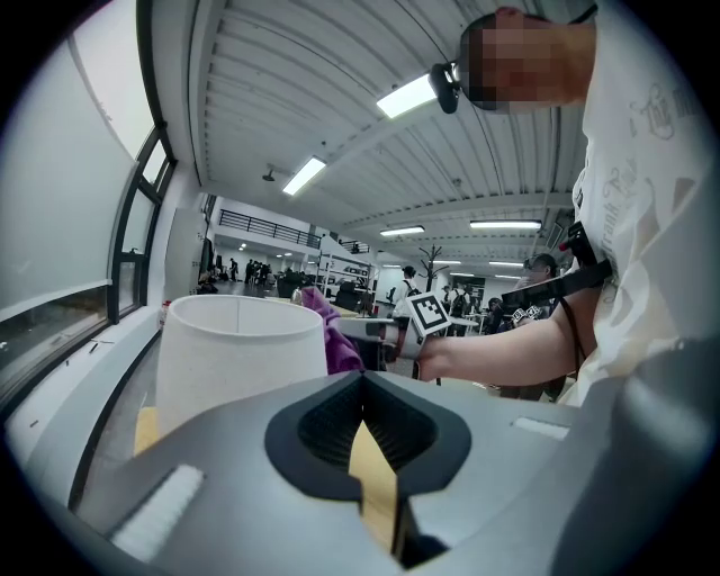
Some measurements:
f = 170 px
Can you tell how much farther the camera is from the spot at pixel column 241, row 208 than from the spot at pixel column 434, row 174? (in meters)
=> 2.39 m
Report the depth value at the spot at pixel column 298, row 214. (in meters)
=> 3.93 m
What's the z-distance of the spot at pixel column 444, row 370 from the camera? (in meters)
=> 0.23 m
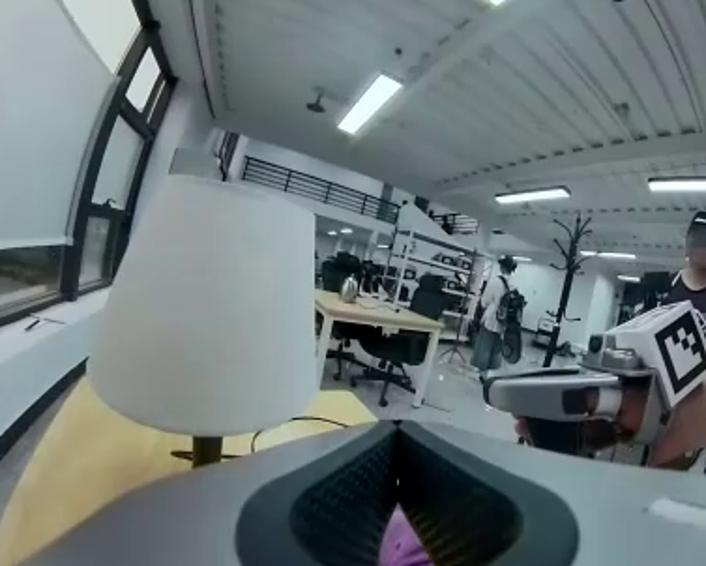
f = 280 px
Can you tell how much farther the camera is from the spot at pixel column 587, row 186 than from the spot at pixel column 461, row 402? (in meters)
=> 0.44 m
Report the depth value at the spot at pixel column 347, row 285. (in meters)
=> 2.33 m
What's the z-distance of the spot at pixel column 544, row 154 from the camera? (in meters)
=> 2.74 m
